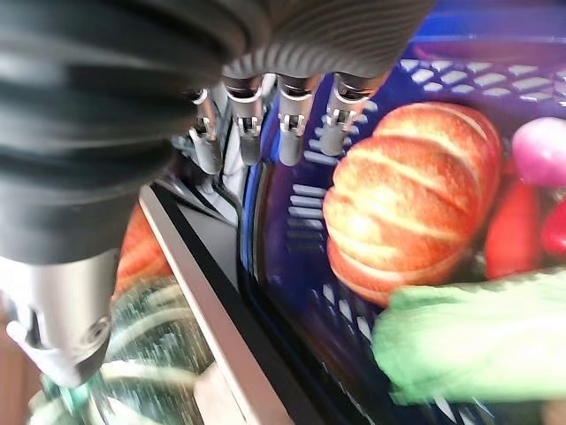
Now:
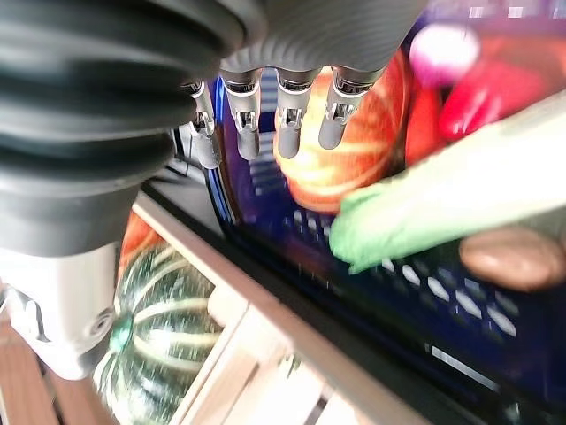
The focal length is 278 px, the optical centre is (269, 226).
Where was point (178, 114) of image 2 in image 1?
on the gripper
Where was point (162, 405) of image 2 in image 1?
out of view
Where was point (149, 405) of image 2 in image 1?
out of view
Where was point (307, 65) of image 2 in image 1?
on the gripper
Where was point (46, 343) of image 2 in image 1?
on the gripper
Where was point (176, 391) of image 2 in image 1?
out of view
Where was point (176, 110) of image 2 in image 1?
on the gripper
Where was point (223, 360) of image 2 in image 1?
out of view
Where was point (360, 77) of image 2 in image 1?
on the gripper
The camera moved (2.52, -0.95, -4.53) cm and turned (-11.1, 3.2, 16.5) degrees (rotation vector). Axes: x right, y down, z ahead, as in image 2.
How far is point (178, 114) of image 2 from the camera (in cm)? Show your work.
Match in image 1: it moves with the camera, so can't triangulate
Depth by eye ≈ 5.4 cm
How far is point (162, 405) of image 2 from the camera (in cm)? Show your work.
Match in image 1: out of view, so can't triangulate
Depth by eye ≈ 28.3 cm
